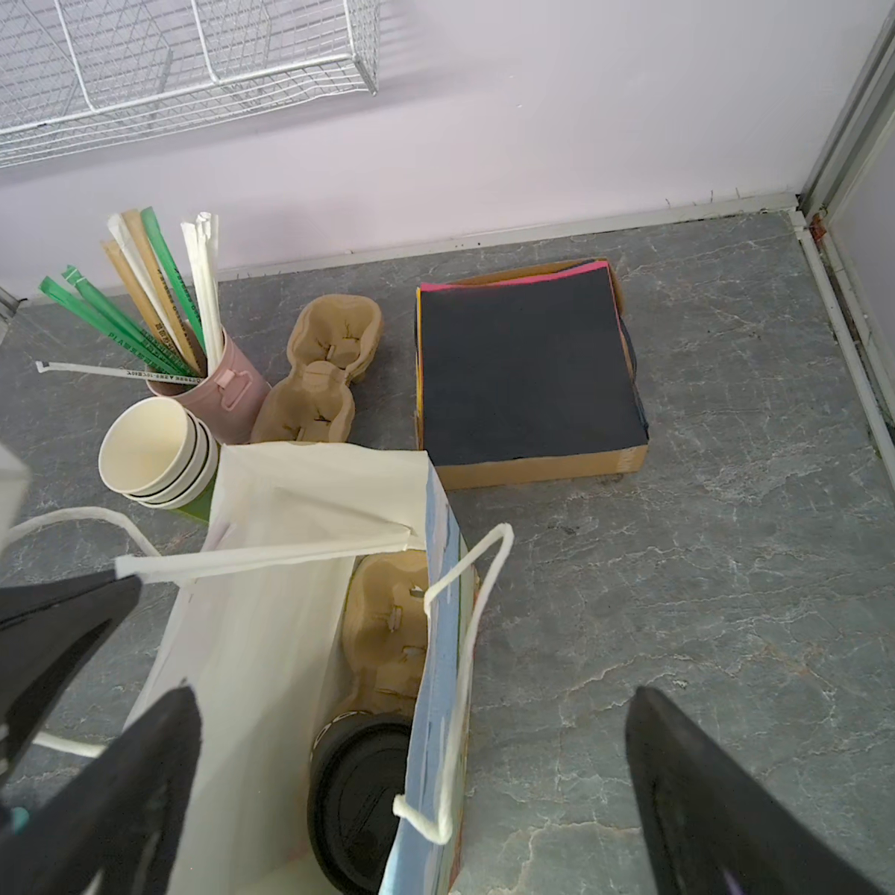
toward the brown cup carrier at (x=385, y=620), the camera-relative depth direction for the takeout coffee at (x=356, y=806): farther
To line up with the gripper, the takeout coffee at (x=356, y=806) should be shifted sideways, as seen in the image, to the right.
Horizontally, the gripper falls on this side of the brown cup carrier at (x=385, y=620) in the photo: right
